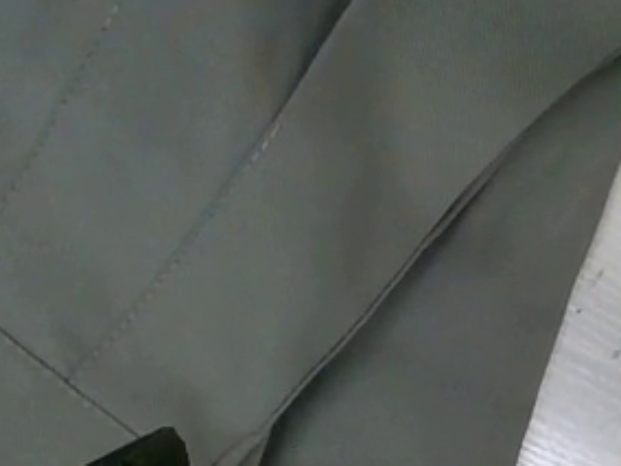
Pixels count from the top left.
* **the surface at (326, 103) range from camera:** 0.22 meters
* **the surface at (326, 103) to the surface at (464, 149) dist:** 0.04 meters
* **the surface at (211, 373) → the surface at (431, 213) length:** 0.08 meters
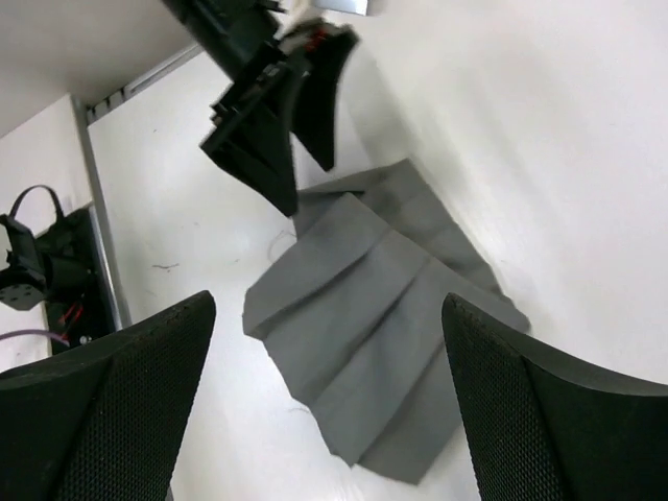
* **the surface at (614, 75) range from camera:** 0.40 meters
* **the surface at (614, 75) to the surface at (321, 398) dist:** 0.42 meters
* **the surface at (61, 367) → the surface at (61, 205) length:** 0.63 meters
